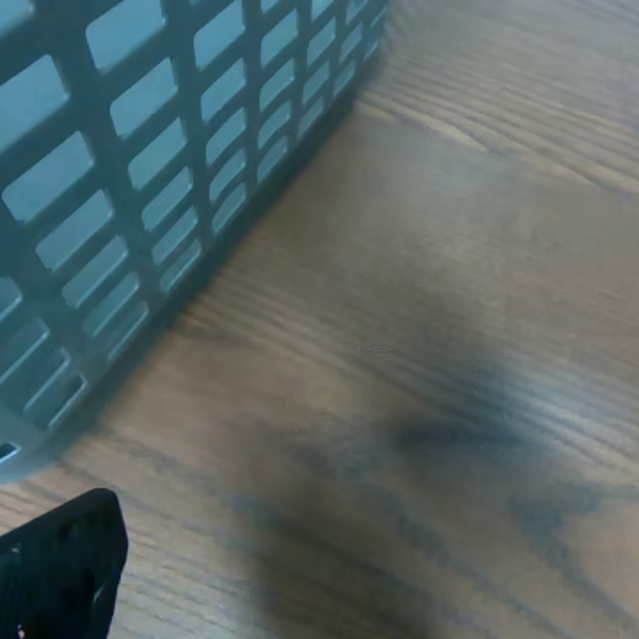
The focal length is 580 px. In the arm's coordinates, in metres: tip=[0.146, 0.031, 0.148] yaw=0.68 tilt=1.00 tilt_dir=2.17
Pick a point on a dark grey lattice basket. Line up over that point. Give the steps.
Dark grey lattice basket: at (70, 135)
Spot straight below the gripper: (343, 606)
Error right in the picture ≈ -0.083 m
Error up in the picture ≈ 0.095 m
Picture right, in the arm's axes = (cos(yaw), sin(yaw)) = (cos(0.68), sin(0.68)) = (0.778, 0.629)
Picture up, in the arm's axes = (-sin(yaw), cos(yaw)) = (-0.629, 0.778)
Move = error right × picture right + error up × picture up = -0.083 × (0.778, 0.629) + 0.095 × (-0.629, 0.778) = (-0.124, 0.022) m
Goal = tip + move = (0.146, 0.031) + (-0.124, 0.022) = (0.022, 0.053) m
Distance to move = √((-0.124)² + 0.022²) = 0.126 m
Lined up before moving (within 0.02 m)? 0.126 ≥ 0.02, so no
